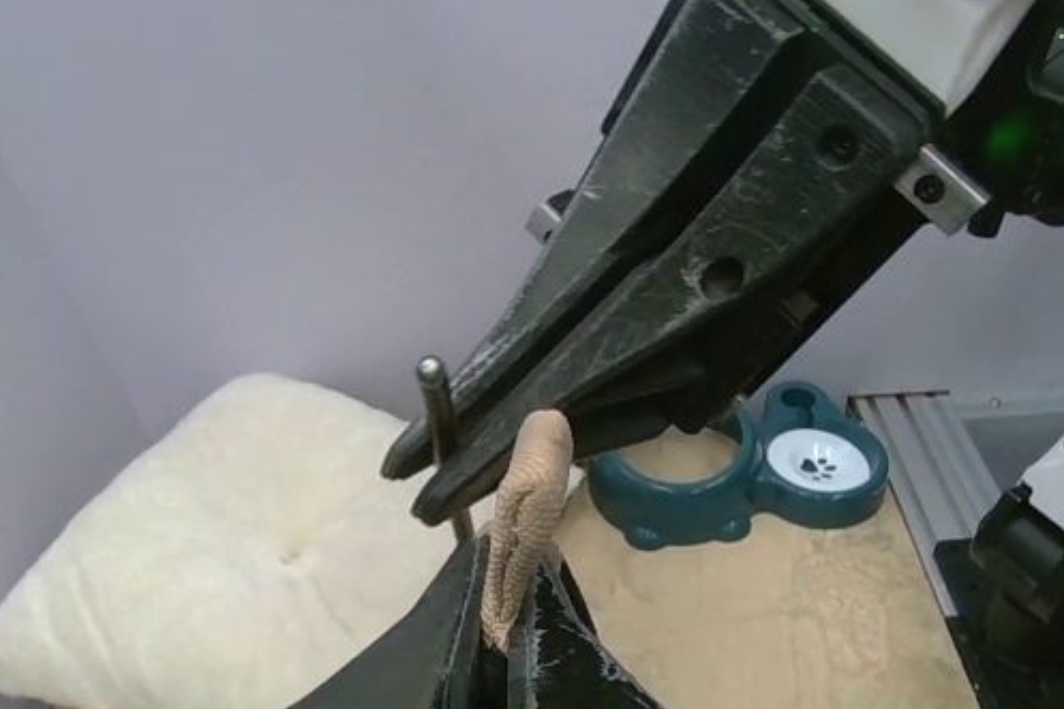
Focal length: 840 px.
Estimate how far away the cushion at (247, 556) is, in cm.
63.9
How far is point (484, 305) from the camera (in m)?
0.783
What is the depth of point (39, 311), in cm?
73.0
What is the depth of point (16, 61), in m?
0.645
